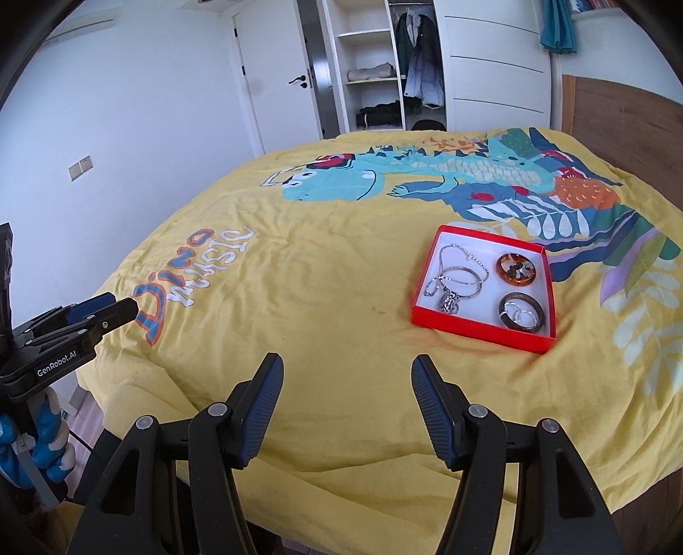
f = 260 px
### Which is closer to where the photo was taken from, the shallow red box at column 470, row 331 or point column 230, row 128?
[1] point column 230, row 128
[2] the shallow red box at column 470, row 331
2

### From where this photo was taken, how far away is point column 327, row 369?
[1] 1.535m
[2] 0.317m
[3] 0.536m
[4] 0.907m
2

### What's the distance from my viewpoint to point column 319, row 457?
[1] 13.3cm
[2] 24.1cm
2

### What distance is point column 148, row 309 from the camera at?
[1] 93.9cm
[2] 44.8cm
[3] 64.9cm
2

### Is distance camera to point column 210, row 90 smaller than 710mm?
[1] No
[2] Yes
1

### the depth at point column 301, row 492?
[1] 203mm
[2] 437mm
1

